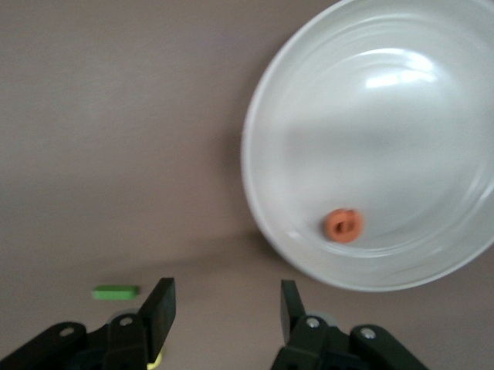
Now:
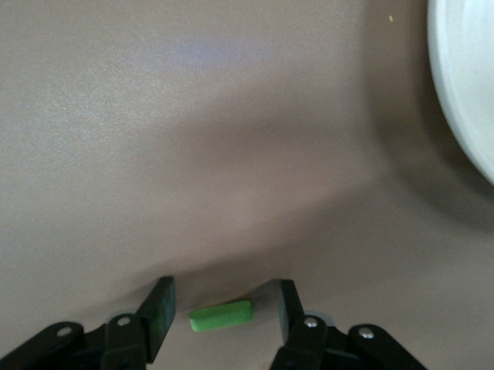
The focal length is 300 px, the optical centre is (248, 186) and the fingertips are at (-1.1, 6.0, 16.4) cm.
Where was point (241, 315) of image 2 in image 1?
[126, 294]
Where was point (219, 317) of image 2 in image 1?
[112, 293]
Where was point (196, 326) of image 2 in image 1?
[97, 295]
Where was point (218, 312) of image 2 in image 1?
[113, 289]
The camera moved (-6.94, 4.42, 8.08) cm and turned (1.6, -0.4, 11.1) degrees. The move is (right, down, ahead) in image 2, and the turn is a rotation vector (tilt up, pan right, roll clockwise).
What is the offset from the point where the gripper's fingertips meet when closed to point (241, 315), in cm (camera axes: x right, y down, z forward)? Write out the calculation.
Same point in image 1: (126, 294)
Lens distortion: small
With the camera's turn undone = (126, 294) rotated by (-1.6, 0.4, -11.1) degrees = (151, 325)
Disparity in x = 151 - 241 = -90 px
Pixels from centre = 151 - 248 = -97 px
Depth = (focal length × move right - pixels from centre × move ahead) / disparity = (300 × (-6.94) - (-97) × 8.08) / (-90) = (-2082 - (-783.76)) / (-90) = -1298.24 / (-90) = 14.4 cm
Right of the camera = (x - centre x) × depth / focal length = (241 - 248) × 14.4 / 300 = -0.3 cm
Down from the camera = (y - centre y) × depth / focal length = (315 - 186) × 14.4 / 300 = 6.2 cm
From the fingertips = (right, down, depth) - fingertips = (-0.3, 6.2, 14.4) - (-1.1, 6.0, 16.4) = (0.8, 0.2, -2.0) cm
Between the fingers? yes
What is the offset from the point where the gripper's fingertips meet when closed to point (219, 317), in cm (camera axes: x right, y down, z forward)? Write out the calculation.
Same point in image 1: (112, 293)
Lens distortion: small
With the camera's turn undone = (112, 293) rotated by (-1.6, 0.4, -11.1) degrees = (137, 326)
Disparity in x = 137 - 219 = -82 px
Pixels from centre = 137 - 248 = -111 px
Depth = (focal length × move right - pixels from centre × move ahead) / disparity = (300 × (-6.94) - (-111) × 8.08) / (-82) = (-2082 - (-896.88)) / (-82) = -1185.12 / (-82) = 14.5 cm
Right of the camera = (x - centre x) × depth / focal length = (219 - 248) × 14.5 / 300 = -1.4 cm
Down from the camera = (y - centre y) × depth / focal length = (317 - 186) × 14.5 / 300 = 6.3 cm
From the fingertips = (right, down, depth) - fingertips = (-1.4, 6.3, 14.5) - (-1.1, 6.0, 16.4) = (-0.3, 0.3, -1.9) cm
Between the fingers? yes
